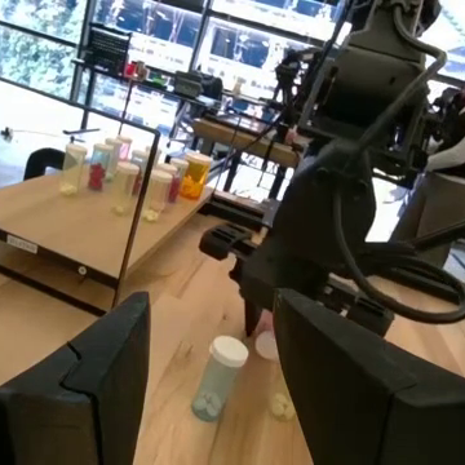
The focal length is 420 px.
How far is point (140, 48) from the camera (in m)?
3.483
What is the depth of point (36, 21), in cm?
360.4
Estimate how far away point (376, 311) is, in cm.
36.7
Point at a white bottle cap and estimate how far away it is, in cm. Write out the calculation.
Pixel: (227, 349)
Edges: (212, 343), (245, 359)
Span in the image = √((245 - 212)² + (359 - 343)²) = 37 px
Physical span ≈ 2.6 cm
Depth = focal length · physical span / span in the image = 420 · 2.6 / 37 = 29.5 cm
